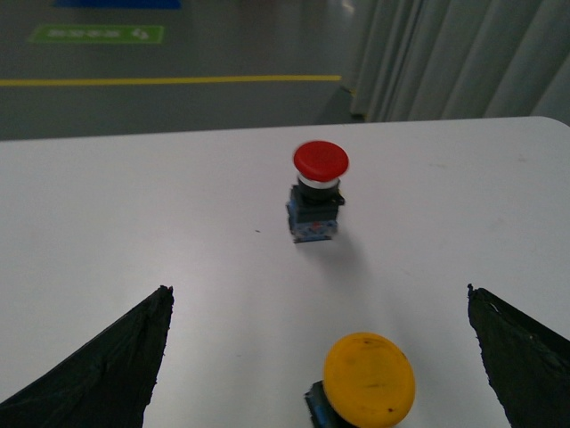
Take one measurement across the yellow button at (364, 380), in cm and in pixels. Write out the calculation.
Actual size ≈ 3.7 cm
Edge pixels: (322, 380), (414, 380)
Apparent size = 414 − 322 = 92 px
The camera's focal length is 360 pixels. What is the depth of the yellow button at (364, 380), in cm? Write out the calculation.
Depth = focal length × actual size / apparent size = 360 × 3.7 / 92 = 14.5 cm
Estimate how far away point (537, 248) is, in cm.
29.6
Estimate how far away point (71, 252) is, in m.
0.263
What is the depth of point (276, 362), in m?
0.219
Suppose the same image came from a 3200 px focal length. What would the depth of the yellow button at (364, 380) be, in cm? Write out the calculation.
Depth = focal length × actual size / apparent size = 3200 × 3.7 / 92 = 128.7 cm
